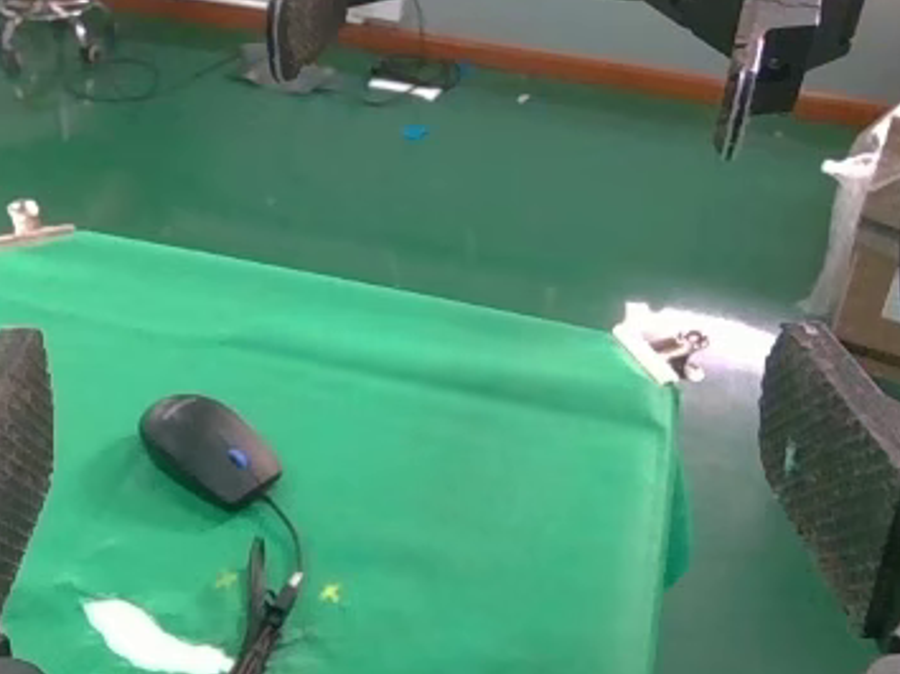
> From the camera, how far is the small glossy black oval mouse?
72 centimeters
> Give me the width of the small glossy black oval mouse, please.
6 centimeters
